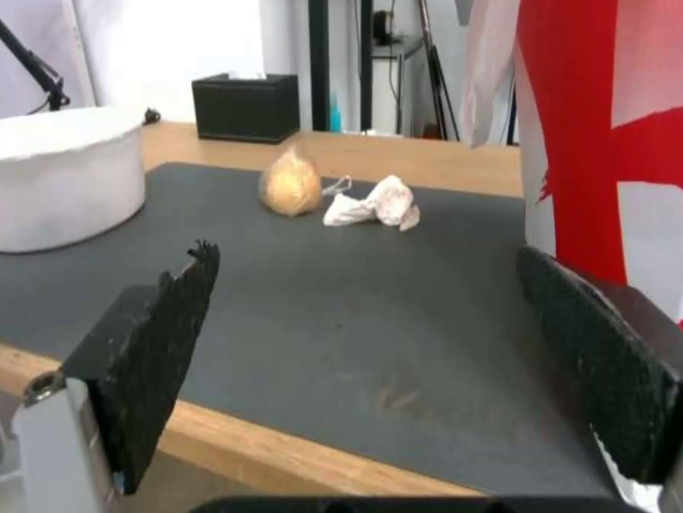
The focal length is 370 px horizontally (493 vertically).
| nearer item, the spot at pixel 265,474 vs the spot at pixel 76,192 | the spot at pixel 265,474 |
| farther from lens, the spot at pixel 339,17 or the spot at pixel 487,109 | the spot at pixel 339,17 |
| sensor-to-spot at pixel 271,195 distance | 49.4 cm |
